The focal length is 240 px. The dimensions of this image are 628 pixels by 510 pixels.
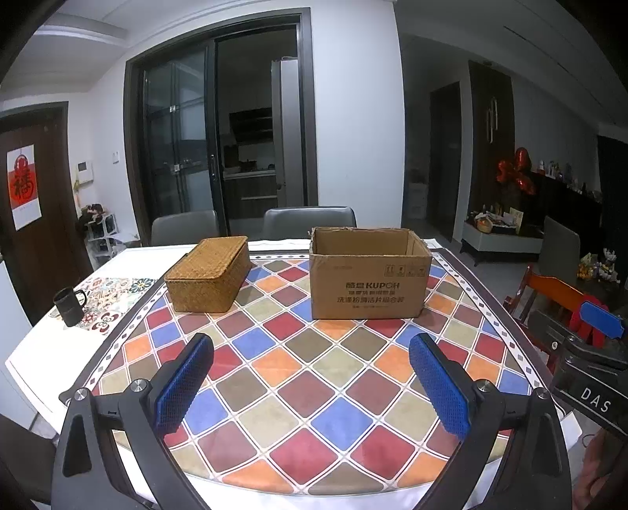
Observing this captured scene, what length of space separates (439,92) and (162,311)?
12.598ft

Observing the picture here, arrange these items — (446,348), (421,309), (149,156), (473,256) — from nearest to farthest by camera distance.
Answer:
(446,348) < (421,309) < (149,156) < (473,256)

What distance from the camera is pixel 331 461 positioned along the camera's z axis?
232 millimetres

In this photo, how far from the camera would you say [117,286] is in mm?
635

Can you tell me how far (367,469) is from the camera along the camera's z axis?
216mm

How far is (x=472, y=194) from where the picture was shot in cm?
215.2

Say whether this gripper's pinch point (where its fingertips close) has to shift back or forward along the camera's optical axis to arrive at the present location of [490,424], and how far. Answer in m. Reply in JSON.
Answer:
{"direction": "back", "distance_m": 0.085}

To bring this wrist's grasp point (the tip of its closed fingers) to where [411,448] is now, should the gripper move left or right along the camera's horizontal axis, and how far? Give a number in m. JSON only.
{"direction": "right", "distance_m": 0.134}

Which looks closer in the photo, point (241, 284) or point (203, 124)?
point (241, 284)

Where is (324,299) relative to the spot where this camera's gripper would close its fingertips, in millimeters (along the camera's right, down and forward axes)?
(26, 28, 335)

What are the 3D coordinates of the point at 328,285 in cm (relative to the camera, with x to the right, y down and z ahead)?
(3.3, 3.5, 45.0)

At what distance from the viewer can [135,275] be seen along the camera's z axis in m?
0.710

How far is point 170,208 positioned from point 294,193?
3.461 feet

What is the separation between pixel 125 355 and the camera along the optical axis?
0.379 metres

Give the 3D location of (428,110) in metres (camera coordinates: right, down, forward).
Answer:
(1.802, -2.406, 2.806)

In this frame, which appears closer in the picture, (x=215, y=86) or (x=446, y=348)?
(x=446, y=348)

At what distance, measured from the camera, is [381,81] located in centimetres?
117.4

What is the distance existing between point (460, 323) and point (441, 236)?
2.945 metres

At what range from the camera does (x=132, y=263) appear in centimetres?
80.3

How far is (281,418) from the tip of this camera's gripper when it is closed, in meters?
0.250

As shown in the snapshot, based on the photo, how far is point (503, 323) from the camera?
0.419m

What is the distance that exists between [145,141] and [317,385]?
85.08 inches

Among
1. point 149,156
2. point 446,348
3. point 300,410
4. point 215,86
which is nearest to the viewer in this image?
point 300,410

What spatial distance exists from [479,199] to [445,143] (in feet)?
3.392

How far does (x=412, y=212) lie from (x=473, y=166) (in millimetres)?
1521

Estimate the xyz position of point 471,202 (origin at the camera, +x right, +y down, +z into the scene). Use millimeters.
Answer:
(1790, -721, 2190)

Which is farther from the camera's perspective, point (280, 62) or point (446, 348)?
point (280, 62)
